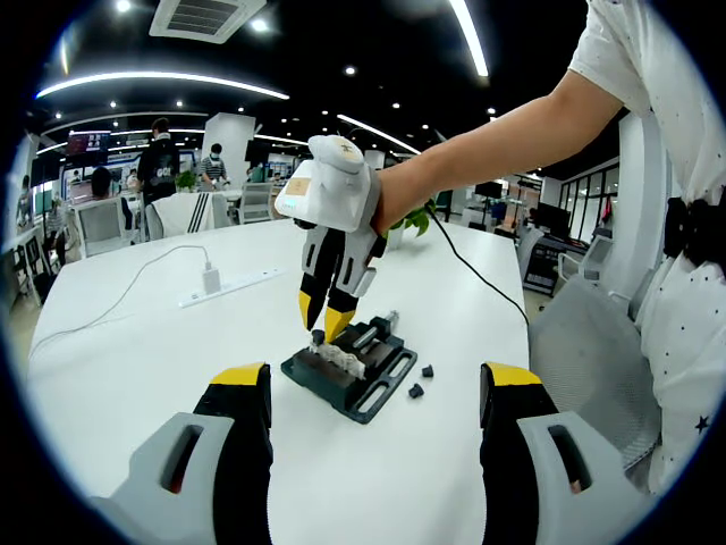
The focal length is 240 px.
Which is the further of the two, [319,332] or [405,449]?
[319,332]

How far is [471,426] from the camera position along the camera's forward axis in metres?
0.222

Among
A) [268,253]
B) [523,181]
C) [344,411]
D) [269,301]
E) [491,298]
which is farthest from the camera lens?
[523,181]

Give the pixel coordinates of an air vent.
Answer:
(202, 15)

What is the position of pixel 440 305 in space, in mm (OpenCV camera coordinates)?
(157, 94, 526)

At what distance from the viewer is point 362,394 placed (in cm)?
25.4

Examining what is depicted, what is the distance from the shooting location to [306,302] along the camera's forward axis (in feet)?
0.861

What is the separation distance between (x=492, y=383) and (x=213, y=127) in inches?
262.48

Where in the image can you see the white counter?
[137,342]

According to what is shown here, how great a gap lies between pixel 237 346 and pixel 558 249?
3.133 meters

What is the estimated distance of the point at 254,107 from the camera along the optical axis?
4418mm

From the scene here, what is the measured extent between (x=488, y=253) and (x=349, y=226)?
1.028 m

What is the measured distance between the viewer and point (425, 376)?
304mm

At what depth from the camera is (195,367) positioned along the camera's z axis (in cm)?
24.0

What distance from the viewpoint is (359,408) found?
0.242 meters

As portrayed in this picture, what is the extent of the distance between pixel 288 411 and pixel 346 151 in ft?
0.891

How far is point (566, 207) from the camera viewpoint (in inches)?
178.96

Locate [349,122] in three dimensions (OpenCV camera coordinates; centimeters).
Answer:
(-55.0, -358.3, 525.5)

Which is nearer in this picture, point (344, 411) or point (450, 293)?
point (344, 411)
